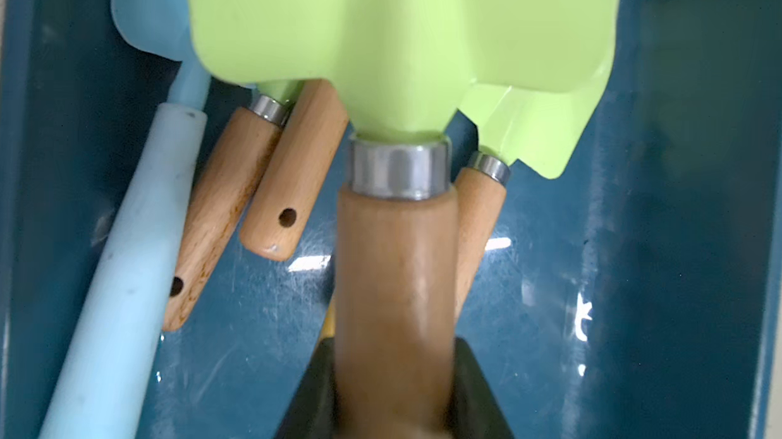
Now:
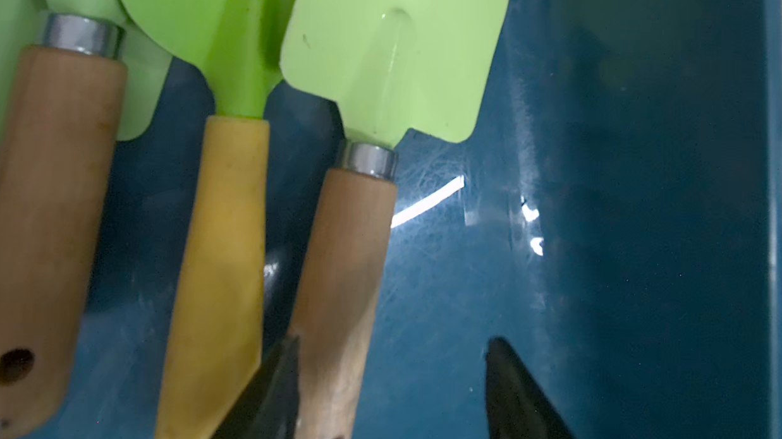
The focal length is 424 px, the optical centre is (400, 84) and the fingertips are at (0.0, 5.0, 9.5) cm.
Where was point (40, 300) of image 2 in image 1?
[306, 186]
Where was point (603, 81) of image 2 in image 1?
[669, 164]
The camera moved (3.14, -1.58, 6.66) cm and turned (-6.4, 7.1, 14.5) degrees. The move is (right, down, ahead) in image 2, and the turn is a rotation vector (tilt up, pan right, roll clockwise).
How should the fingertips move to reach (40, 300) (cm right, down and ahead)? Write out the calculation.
Same point in image 1: (306, 186)
Lens distortion: small
With the camera's turn undone = (306, 186) rotated by (6.4, -7.1, -14.5) degrees = (276, 167)
Shift in x = 276 - 40 = 236 px
Pixels from centre = 276 - 400 = -124 px
Depth = (focal length · move right - pixels from centre · move ahead) / shift = (424 · 3.14 - (-124) · 6.66) / 236 = (1331.36 - (-825.84)) / 236 = 2157.2 / 236 = 9.1 cm
Right of the camera ≈ -7.8 cm
Down from the camera ≈ 4.4 cm
Offset = (right, down, depth) - fingertips = (-7.8, 4.4, 9.1) - (0.0, 5.0, 9.5) = (-7.8, -0.6, -0.4) cm
Is that point where the fingertips would close? no
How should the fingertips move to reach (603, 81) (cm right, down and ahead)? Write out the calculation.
Same point in image 1: (669, 164)
Lens distortion: small, but non-square pixels can throw off triangulation
Depth by eye ≈ 13.9 cm
Right of the camera = (x - centre x) · depth / focal length = (603 - 400) · 13.9 / 424 = 6.7 cm
Down from the camera = (y - centre y) · depth / focal length = (81 - 84) · 13.9 / 424 = -0.1 cm
Offset = (right, down, depth) - fingertips = (6.7, -0.1, 13.9) - (0.0, 5.0, 9.5) = (6.7, -5.1, 4.4) cm
Is that point where the fingertips would close? no
